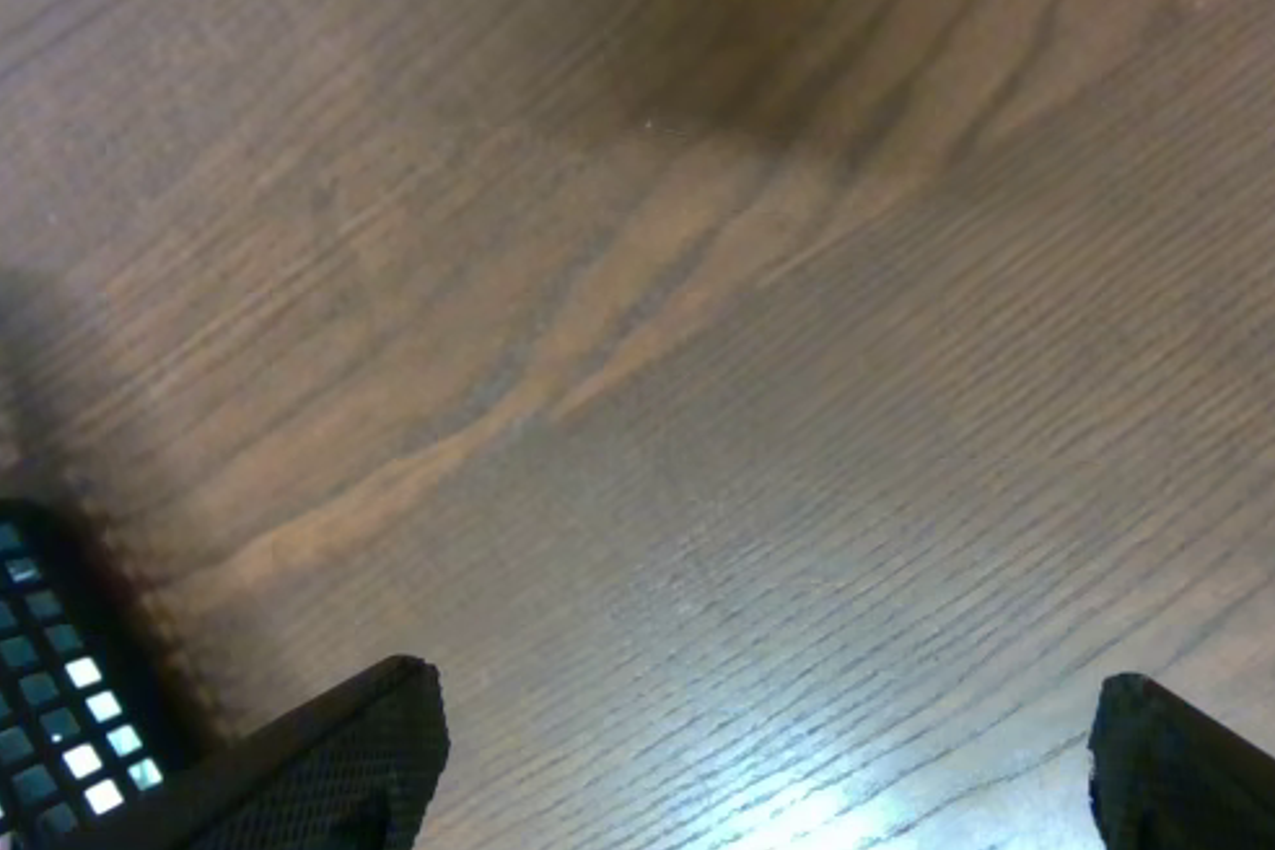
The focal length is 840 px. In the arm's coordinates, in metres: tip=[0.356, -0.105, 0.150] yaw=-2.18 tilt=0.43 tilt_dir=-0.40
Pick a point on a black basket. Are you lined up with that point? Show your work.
Black basket: pixel (63, 737)
Spot straight below the gripper: (815, 534)
Gap right in the picture ≈ -0.213 m
Gap up in the picture ≈ -0.058 m
Picture right, in the arm's axes = (cos(yaw), sin(yaw)) = (cos(-2.18), sin(-2.18)) = (-0.572, -0.820)
Picture up, in the arm's axes = (-sin(yaw), cos(yaw)) = (0.820, -0.572)
Move = gap right * picture right + gap up * picture up = -0.213 * (-0.572, -0.820) + (-0.058) * (0.820, -0.572) = (0.074, 0.208) m
Goal = tip + move = (0.356, -0.105) + (0.074, 0.208) = (0.430, 0.103) m
Distance to move = sqrt(0.074^2 + 0.208^2) = 0.221 m
Lined up (within 0.02 m)? 0.221 >= 0.02, so no
